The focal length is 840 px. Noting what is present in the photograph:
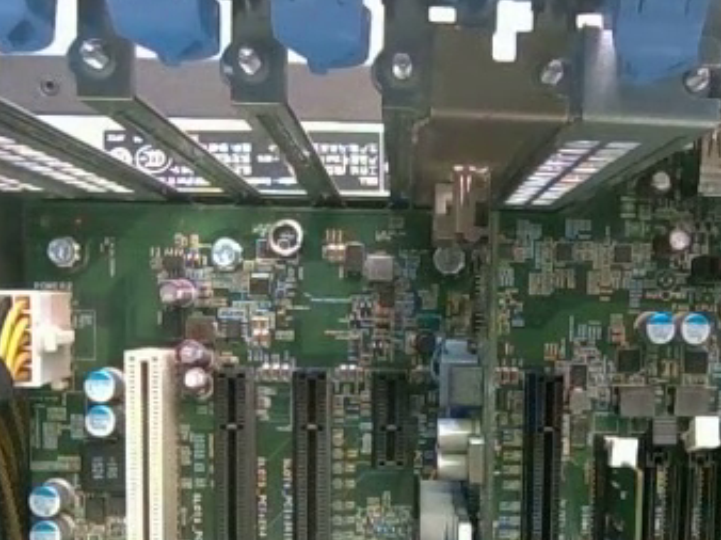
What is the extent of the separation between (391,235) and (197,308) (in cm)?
5.4

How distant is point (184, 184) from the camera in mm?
205

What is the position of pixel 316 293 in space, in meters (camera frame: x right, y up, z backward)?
(-0.011, -0.007, -0.226)

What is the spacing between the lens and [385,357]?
0.224 meters

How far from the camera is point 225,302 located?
226mm

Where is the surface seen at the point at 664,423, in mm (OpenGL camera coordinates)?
(78, -39, -207)

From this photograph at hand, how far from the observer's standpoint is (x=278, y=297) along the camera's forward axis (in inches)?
8.90

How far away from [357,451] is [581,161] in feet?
0.354

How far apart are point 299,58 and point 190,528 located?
14.7cm

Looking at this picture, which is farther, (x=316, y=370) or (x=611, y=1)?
(x=316, y=370)

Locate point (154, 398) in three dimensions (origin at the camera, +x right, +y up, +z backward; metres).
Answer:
(-0.051, -0.032, -0.214)

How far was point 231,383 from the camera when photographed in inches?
8.70

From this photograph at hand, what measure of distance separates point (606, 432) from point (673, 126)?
122 mm

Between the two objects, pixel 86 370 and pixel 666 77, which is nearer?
pixel 666 77

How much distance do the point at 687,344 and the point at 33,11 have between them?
176 mm

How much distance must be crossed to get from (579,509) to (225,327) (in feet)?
0.350

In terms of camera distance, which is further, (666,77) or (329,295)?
(329,295)

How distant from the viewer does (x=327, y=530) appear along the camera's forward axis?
221 millimetres

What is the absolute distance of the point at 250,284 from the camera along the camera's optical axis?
0.226 meters

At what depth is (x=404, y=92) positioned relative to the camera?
118 mm

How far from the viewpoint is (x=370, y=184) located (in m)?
0.196
